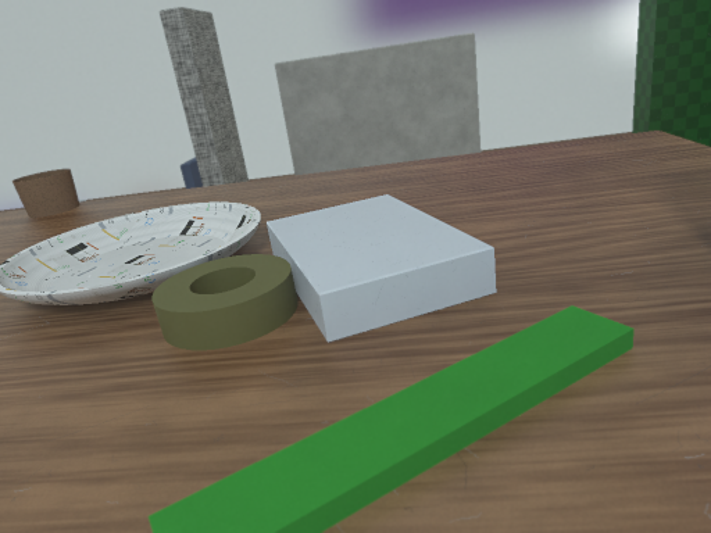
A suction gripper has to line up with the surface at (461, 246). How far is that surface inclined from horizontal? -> about 1 degree
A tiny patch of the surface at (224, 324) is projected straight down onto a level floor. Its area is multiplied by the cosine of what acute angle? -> about 90 degrees
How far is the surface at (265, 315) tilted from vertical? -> about 0 degrees
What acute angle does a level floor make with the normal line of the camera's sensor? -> about 22 degrees
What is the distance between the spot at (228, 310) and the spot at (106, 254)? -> about 7.9 inches
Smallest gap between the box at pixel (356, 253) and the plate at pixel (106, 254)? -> about 0.3 inches
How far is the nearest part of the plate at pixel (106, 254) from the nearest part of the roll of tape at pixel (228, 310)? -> about 0.2 inches
